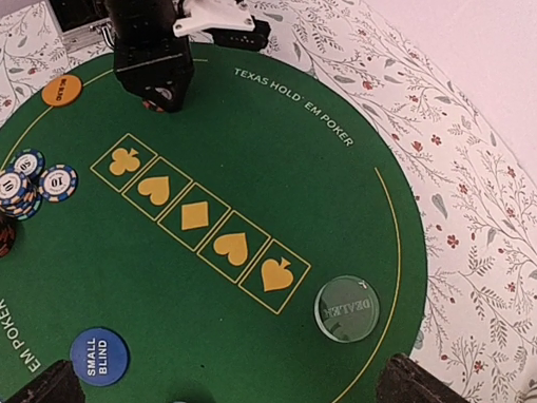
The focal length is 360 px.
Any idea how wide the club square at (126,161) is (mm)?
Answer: 55 millimeters.
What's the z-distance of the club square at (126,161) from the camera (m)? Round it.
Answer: 0.34 meters.
